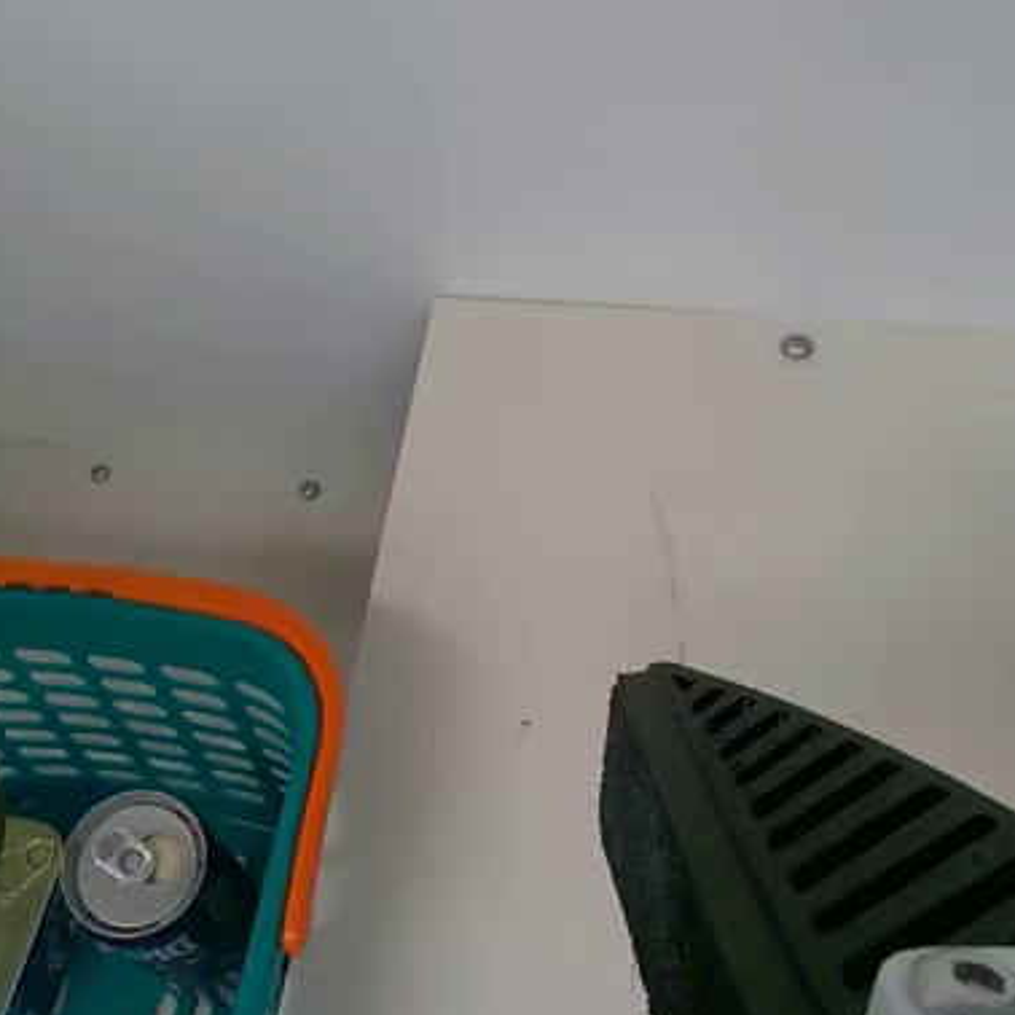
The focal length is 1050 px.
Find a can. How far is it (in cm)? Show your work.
Position in the image: (159, 890)
Edges: (131, 956), (200, 823)
Size in pixels = sqrt((200 - 131)**2 + (956 - 823)**2) = 150 px
True size ~ 5.3 cm
Distance from the camera = focal length * true size / size in pixels = 1050 * 5.3 / 150 = 37.1 cm
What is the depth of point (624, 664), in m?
0.410
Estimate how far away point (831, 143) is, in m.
0.404
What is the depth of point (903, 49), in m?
0.367
